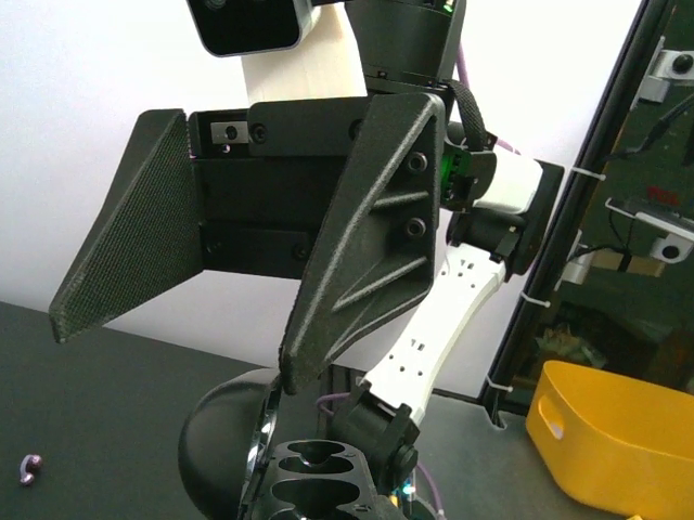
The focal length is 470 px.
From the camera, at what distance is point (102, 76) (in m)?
0.677

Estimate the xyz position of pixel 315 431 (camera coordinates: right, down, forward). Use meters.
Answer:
(-0.045, 0.236, 0.644)

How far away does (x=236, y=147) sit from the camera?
17.9cm

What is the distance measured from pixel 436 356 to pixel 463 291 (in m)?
0.075

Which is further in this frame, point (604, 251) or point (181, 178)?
point (604, 251)

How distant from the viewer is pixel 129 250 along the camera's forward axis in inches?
5.60

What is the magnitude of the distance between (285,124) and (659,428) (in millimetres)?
905

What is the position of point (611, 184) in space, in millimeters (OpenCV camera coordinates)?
(376, -108, 701)

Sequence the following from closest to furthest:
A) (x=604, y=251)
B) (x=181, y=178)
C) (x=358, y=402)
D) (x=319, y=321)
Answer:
(x=319, y=321)
(x=181, y=178)
(x=358, y=402)
(x=604, y=251)

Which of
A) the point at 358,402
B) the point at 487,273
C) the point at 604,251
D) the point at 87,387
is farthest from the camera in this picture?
the point at 604,251

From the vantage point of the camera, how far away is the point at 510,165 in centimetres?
43.1

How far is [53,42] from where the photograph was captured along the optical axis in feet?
2.173

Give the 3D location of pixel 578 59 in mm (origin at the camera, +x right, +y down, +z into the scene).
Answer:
(322, -281, 681)

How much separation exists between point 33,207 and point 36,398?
1.127 ft

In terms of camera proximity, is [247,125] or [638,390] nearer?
[247,125]

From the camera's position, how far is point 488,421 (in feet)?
2.579

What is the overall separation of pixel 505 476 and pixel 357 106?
0.655 meters

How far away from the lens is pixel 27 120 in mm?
694

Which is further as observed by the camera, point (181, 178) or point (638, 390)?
point (638, 390)

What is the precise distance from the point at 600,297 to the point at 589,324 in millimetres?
178

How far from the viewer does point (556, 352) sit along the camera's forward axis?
2998 millimetres

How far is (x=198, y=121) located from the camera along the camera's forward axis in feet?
0.581

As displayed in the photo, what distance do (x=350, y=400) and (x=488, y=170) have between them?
0.275 m
